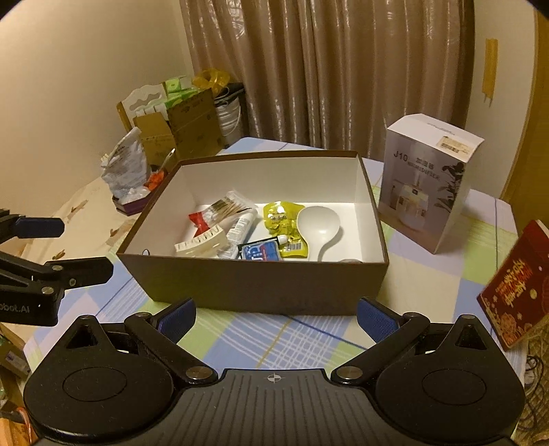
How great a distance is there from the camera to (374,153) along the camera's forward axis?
1480 mm

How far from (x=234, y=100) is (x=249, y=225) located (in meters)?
1.313

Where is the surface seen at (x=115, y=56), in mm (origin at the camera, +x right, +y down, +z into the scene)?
(-1062, -1214, 1142)

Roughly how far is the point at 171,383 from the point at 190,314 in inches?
2.90

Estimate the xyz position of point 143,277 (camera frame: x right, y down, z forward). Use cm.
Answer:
(-18.6, 5.7, 33.1)

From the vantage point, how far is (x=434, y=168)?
301mm

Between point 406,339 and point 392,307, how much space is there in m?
0.295

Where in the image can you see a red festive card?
[515,292]

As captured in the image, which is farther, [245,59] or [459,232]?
[245,59]

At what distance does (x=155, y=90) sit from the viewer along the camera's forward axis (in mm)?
1297

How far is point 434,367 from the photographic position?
0.170 ft

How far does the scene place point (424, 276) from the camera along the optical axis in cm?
35.6

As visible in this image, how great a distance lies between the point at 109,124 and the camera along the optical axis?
1.366 metres

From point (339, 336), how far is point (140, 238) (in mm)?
322

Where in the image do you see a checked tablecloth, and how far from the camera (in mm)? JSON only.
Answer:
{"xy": [261, 340], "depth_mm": 326}

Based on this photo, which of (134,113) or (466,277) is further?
(134,113)

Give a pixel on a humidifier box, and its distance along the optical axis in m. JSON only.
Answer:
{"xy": [429, 182], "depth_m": 0.320}

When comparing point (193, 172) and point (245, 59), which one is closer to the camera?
point (193, 172)

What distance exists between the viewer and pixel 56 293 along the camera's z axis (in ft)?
0.335

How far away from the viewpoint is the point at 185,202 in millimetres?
498
